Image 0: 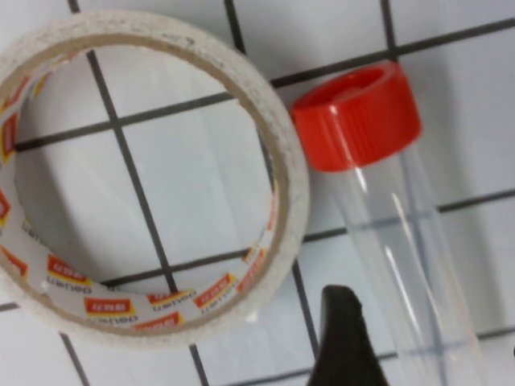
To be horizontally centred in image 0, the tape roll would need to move right.
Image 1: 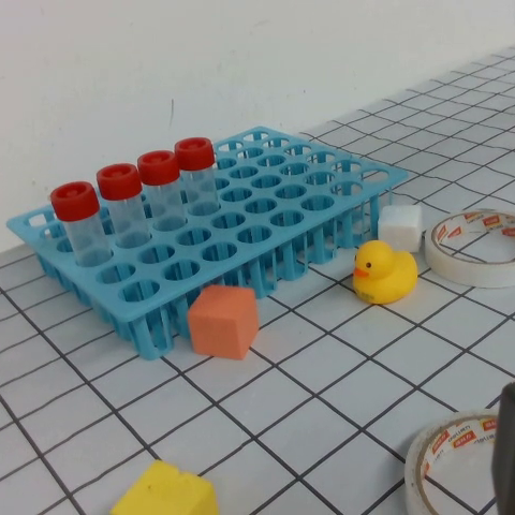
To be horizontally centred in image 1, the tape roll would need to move left.
